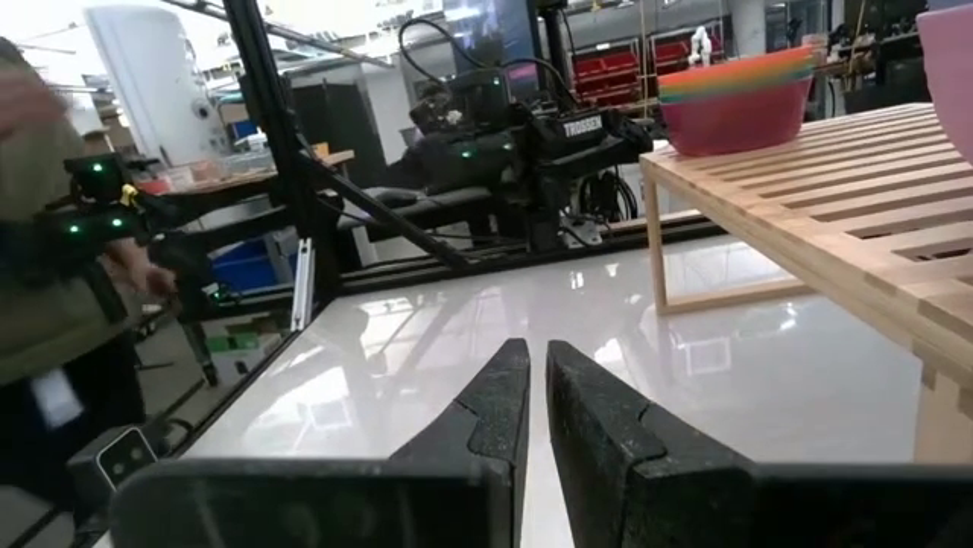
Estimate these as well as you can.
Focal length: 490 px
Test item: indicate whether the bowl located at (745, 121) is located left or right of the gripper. right
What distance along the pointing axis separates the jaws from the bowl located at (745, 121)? 31.0 cm
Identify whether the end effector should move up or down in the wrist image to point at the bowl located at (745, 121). up
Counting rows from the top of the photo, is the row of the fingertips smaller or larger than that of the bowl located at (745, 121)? larger
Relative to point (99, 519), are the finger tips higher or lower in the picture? higher
